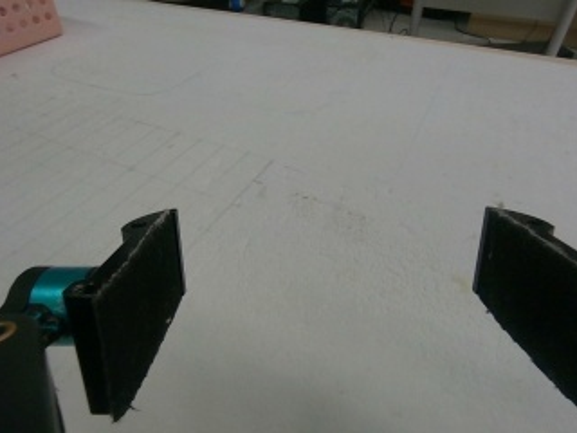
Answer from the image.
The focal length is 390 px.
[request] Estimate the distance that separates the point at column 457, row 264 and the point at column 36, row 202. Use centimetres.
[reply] The point at column 36, row 202 lies at a distance from the point at column 457, row 264 of about 23.3 cm.
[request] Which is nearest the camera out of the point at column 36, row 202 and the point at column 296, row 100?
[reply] Of the point at column 36, row 202 and the point at column 296, row 100, the camera is closer to the point at column 36, row 202.
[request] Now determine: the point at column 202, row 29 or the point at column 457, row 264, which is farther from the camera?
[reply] Between the point at column 202, row 29 and the point at column 457, row 264, the more distant from the lens is the point at column 202, row 29.
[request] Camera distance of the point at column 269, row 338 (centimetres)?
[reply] The camera sees the point at column 269, row 338 at a depth of 16.0 cm.
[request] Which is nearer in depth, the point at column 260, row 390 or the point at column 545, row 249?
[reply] Comparing the point at column 260, row 390 and the point at column 545, row 249, the smaller distance from the camera belongs to the point at column 545, row 249.
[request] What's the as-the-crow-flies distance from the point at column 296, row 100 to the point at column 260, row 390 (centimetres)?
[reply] A string stretched from the point at column 296, row 100 to the point at column 260, row 390 would measure 23.4 cm.
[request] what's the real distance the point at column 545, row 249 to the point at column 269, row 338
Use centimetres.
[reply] distance from the point at column 545, row 249 to the point at column 269, row 338 is roughly 11.1 cm
